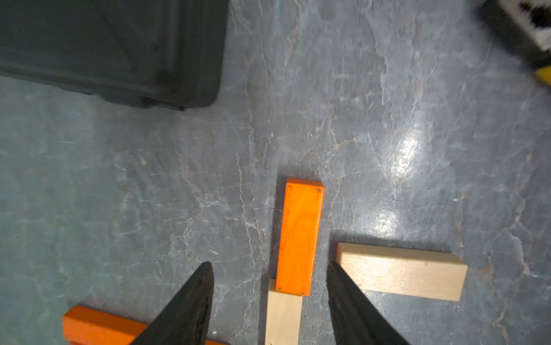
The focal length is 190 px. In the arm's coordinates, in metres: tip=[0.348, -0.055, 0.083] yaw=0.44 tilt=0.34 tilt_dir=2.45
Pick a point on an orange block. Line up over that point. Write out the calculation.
Orange block: at (300, 235)
Spot straight below the gripper: (283, 223)
Offset right in the image ≈ 0.013 m
Offset up in the image ≈ -0.010 m
Image right, in the arm's axes = (cos(yaw), sin(yaw)) = (cos(0.44), sin(0.44)) = (0.905, 0.426)
Image up, in the arm's axes = (-sin(yaw), cos(yaw)) = (-0.426, 0.905)
Move = offset right * image right + offset up * image up = 0.013 * (0.905, 0.426) + (-0.010) * (-0.426, 0.905) = (0.016, -0.004) m
New position = tip + move = (0.348, -0.055) + (0.016, -0.004) = (0.364, -0.059) m
Distance to move = sqrt(0.016^2 + (-0.004)^2) = 0.016 m
Already lined up (within 0.02 m)? 0.016 < 0.02, so yes
